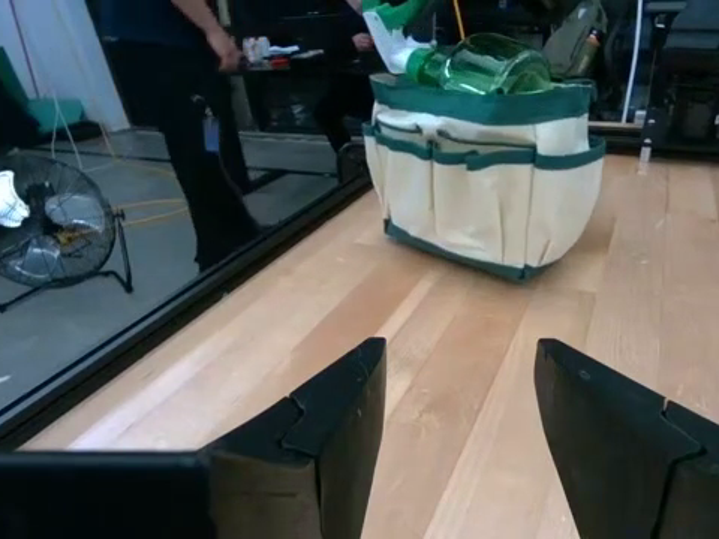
- Is the Euclidean distance from the gripper fingertips to the bag at pixel (486, 162) greater than 10 cm?
- Yes.
- If a person nudged the green sprayer bottle into line with the gripper, toward which side of the image would they nudge it?
- Left.
- Looking at the photo, should the gripper move up or down to decrease its distance from the green sprayer bottle?
- Up.
